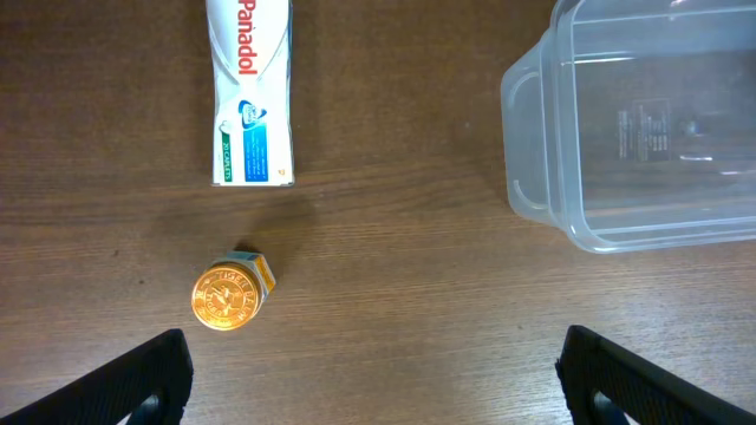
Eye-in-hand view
### Still short of the container at 629,93 after the jaws advance 54 cm straight ahead?
no

### Report the distance the small gold-lidded jar lies ahead of the fingertips along the gripper's heading. Report lengths in centimeters. Just the number.
11.0

### You're trying to reach the small gold-lidded jar. Move left or right?
left

### What's the left-right separation from the fingertips to the container at 629,93 in centimeters? Just the number. Count right as positive.
+19.0

